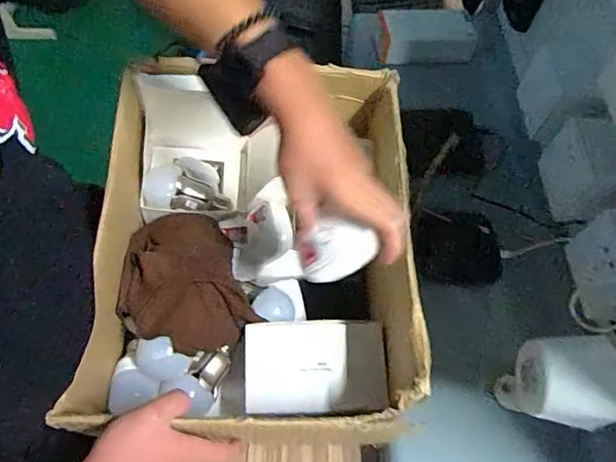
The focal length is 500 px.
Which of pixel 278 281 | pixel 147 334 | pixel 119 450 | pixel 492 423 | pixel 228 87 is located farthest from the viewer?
pixel 278 281

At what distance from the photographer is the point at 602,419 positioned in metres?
0.434

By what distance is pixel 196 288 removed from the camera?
0.517 metres

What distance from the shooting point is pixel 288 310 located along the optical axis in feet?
2.028

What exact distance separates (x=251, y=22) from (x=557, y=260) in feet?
1.615

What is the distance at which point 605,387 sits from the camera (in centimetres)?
43.0

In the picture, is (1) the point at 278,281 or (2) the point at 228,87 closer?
(2) the point at 228,87

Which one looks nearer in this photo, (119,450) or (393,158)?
(119,450)

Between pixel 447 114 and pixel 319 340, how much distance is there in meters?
0.441

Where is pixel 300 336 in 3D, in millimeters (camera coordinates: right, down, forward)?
(-9, 113, 544)

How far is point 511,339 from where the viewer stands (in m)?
0.632

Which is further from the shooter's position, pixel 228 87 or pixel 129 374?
pixel 129 374

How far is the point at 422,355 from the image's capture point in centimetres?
43.6

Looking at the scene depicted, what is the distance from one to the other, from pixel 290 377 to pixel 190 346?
10.9 centimetres

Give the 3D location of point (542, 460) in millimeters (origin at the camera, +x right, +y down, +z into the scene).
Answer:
(256, 252, 575)

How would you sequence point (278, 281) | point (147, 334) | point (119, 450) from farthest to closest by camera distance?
1. point (278, 281)
2. point (147, 334)
3. point (119, 450)

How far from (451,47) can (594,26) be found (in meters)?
0.197

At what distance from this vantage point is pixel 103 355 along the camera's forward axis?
497 mm

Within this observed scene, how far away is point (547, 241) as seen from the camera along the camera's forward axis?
67.0cm

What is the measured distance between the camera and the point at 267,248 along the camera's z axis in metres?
0.628

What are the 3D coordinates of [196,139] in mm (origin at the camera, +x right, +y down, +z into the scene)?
(-156, -127, 685)

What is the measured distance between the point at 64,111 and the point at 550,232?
594 millimetres

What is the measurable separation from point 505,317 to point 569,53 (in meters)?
0.383
